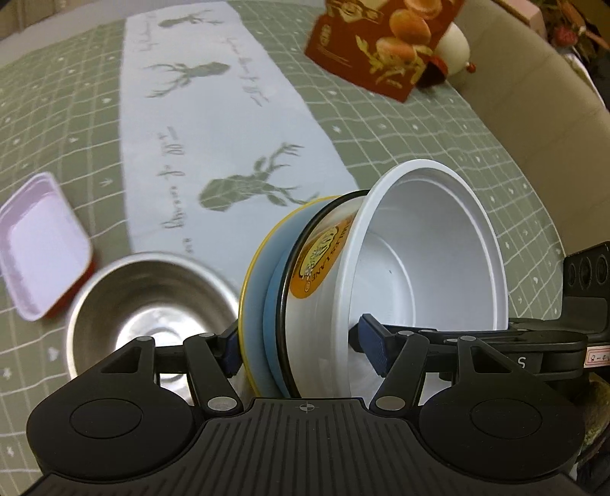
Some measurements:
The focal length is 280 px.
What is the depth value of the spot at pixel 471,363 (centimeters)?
7.0 cm
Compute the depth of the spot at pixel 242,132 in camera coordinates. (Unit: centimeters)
37.5 cm
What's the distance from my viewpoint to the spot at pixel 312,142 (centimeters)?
39.9 cm
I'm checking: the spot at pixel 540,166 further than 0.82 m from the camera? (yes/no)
No
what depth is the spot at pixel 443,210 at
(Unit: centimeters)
15.2 cm
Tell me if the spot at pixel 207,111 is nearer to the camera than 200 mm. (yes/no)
No
